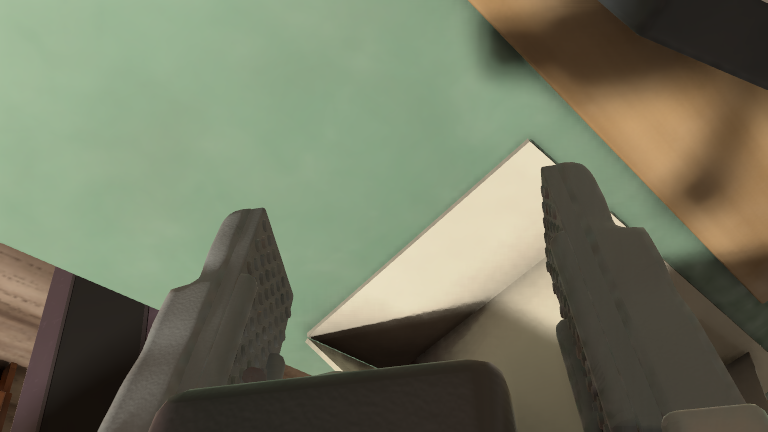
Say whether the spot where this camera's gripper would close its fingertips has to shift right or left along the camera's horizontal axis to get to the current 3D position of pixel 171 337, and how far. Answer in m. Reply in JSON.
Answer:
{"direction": "left", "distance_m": 0.044}

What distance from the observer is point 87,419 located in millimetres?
692

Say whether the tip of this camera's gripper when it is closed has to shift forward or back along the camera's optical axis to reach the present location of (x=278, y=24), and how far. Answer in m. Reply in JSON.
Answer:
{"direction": "forward", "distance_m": 0.132}

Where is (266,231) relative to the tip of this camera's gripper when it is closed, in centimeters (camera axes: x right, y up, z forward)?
(-3.4, 0.1, -0.6)

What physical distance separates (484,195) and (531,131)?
1.80 inches

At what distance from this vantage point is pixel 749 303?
1.661 feet

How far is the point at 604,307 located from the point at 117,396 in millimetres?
80

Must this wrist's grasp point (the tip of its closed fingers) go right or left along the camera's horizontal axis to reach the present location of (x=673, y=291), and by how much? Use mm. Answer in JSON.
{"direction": "right", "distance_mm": 40}

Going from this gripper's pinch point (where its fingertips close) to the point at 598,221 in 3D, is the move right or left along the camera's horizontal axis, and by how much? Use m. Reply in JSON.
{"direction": "right", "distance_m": 0.035}

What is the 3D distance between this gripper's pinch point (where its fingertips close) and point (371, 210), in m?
0.21

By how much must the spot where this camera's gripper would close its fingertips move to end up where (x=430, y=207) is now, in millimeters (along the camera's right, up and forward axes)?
(21, 10, 219)

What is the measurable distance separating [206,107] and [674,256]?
1.082 ft

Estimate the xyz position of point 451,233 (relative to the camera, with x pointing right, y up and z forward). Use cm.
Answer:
(4.1, -1.1, 39.0)

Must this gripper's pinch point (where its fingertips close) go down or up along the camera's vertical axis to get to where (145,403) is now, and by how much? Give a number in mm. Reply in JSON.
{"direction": "down", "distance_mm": 25}

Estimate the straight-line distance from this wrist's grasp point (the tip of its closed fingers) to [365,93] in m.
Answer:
0.18

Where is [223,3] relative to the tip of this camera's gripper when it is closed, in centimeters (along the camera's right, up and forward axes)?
(-7.5, 9.6, 12.1)

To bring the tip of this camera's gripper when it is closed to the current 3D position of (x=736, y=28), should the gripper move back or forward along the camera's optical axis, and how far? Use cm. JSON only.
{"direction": "forward", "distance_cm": 8.0}

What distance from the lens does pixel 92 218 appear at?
337mm

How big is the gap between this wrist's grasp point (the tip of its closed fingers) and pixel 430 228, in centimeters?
22.7

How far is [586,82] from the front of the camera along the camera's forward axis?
13.06 inches
